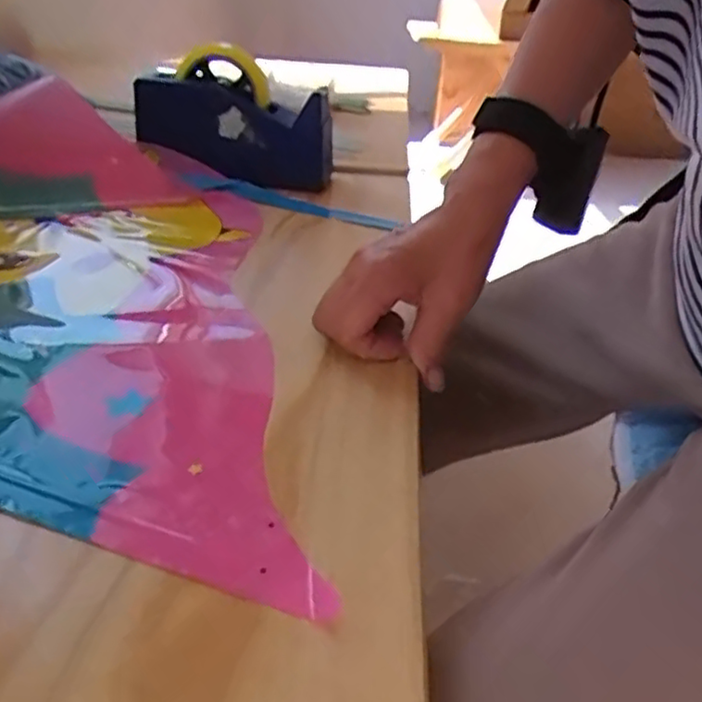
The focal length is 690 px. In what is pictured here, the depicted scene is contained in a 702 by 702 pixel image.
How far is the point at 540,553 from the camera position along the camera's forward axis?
916 millimetres

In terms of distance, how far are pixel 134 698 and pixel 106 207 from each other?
19.57 inches

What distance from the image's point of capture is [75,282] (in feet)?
1.739

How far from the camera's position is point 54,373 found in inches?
15.30

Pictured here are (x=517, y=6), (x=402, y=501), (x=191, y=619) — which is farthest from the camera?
(x=517, y=6)

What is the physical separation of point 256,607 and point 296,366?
0.582ft

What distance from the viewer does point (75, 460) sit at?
1.087 feet

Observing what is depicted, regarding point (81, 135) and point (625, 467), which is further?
point (81, 135)

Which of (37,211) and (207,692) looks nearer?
(207,692)

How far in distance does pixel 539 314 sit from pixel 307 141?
0.986 feet

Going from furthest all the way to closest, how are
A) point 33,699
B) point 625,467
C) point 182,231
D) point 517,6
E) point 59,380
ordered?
point 517,6 → point 182,231 → point 625,467 → point 59,380 → point 33,699

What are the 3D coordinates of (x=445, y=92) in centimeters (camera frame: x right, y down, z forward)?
(35.8, -98.7, 263.6)

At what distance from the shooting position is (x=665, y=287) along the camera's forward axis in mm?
492

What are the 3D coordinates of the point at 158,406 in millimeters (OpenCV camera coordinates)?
(-106, 30, 381)

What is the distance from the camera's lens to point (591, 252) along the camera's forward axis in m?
0.574

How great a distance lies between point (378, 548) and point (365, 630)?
0.041 meters

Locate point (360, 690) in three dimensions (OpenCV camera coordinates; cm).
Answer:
(0.3, 11.7, 23.8)

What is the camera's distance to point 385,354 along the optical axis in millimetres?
430

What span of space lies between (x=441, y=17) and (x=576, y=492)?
183.7 centimetres

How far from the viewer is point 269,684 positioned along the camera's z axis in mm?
241

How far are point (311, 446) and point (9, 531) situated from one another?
0.461ft

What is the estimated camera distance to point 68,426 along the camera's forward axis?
0.353 meters
